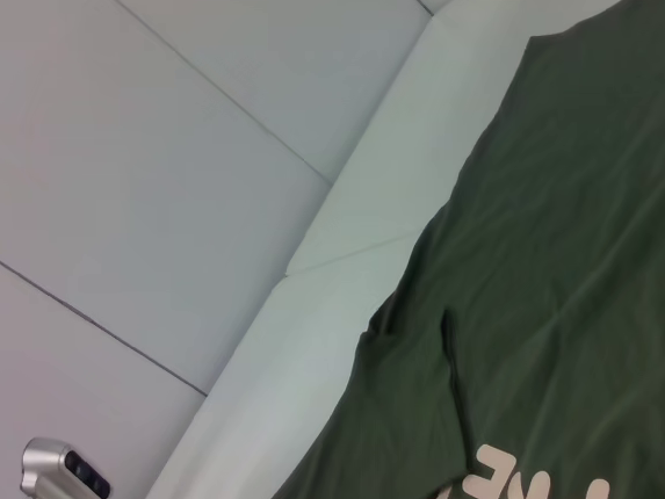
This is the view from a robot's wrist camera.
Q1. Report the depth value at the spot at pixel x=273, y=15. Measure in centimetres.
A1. Looks like 114.8 cm.

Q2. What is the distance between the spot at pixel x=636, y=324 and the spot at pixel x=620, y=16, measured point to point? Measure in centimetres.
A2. I get 40.1 cm.

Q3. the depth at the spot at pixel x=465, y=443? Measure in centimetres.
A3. Depth: 45.7 cm.

